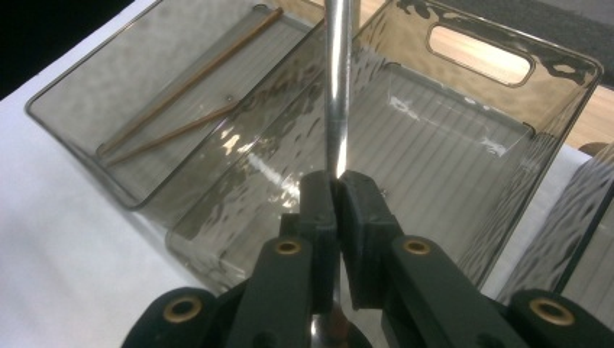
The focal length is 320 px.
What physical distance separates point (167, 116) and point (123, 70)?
2.22 inches

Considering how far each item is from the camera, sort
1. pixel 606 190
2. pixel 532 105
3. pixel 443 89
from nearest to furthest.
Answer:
1. pixel 606 190
2. pixel 532 105
3. pixel 443 89

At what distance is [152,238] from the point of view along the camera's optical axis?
271mm

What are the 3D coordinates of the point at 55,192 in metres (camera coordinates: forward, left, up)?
(0.303, 0.243, -0.018)

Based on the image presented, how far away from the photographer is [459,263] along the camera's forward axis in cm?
23.0

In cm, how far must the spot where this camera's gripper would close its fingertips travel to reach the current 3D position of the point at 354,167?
16.7

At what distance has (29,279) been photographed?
0.27 meters

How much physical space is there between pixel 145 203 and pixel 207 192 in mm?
41

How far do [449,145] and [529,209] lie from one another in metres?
0.08

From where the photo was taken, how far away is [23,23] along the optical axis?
16.22 inches

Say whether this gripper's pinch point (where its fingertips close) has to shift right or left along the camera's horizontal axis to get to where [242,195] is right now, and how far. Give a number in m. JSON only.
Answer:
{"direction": "left", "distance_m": 0.057}

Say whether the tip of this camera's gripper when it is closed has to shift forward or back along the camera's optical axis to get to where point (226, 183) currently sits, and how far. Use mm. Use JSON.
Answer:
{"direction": "forward", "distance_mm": 98}

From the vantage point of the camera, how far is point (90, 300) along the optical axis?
10.00 inches

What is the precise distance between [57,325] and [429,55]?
39.0cm

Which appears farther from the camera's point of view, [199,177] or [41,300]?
[41,300]

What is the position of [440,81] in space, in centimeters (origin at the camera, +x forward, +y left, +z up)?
(30.2, -12.9, 8.8)

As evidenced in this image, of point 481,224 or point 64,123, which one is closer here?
point 481,224

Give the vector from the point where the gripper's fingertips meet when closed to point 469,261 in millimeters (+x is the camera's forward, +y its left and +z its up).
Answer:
(90, -97, -50)

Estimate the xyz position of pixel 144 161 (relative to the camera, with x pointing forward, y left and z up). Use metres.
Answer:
(0.303, 0.157, 0.012)

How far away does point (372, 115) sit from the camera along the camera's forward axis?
0.971ft

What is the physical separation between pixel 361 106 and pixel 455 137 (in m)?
0.09

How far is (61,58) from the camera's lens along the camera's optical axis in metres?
0.39

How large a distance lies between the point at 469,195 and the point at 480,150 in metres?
0.04

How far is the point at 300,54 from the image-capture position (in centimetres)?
24.4

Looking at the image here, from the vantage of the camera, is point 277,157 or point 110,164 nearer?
point 277,157

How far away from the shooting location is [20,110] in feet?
1.16

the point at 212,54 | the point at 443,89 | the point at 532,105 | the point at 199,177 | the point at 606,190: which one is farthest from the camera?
the point at 212,54
